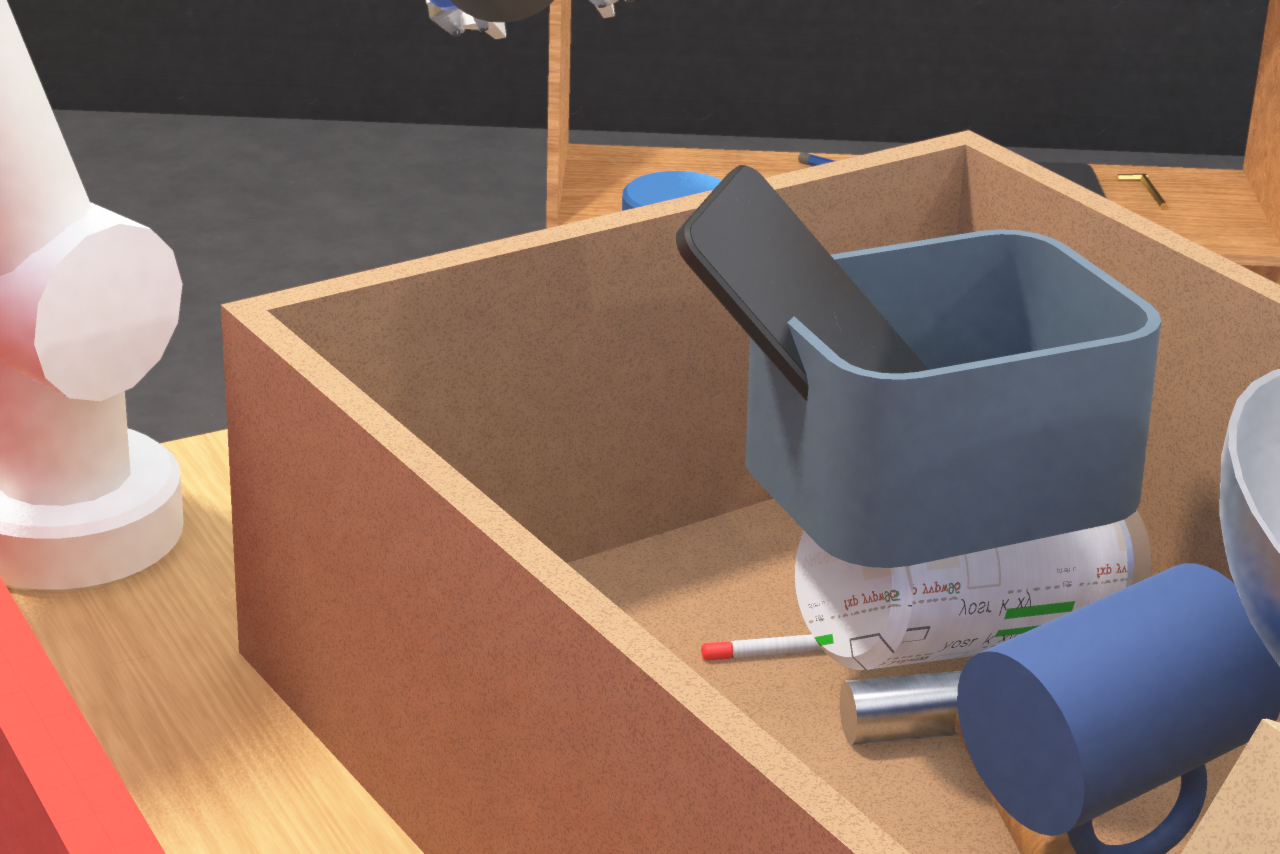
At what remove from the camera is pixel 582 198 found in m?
2.162

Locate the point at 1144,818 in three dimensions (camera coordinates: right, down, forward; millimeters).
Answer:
(205, 159, 1014)

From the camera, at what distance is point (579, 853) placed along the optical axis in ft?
2.848

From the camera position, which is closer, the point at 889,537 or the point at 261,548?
the point at 889,537

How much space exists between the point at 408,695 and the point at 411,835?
6.6 centimetres

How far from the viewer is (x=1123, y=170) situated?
2.258 m

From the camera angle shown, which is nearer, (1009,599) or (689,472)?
(1009,599)

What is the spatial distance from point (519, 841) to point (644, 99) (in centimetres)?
316.0

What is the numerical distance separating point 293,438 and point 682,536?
0.866 feet

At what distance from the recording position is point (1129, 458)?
1008 mm

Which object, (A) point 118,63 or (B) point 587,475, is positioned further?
(A) point 118,63

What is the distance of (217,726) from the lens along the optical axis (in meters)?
1.055

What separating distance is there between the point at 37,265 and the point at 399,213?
2645 millimetres

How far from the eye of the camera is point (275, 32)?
3.956m

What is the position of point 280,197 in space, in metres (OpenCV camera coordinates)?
(-0.538, -0.343, 3.742)

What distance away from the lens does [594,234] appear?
1101 mm

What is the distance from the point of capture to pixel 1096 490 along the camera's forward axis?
1.007m

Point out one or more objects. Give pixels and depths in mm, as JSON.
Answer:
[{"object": "mug", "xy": [1118, 706], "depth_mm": 889}]
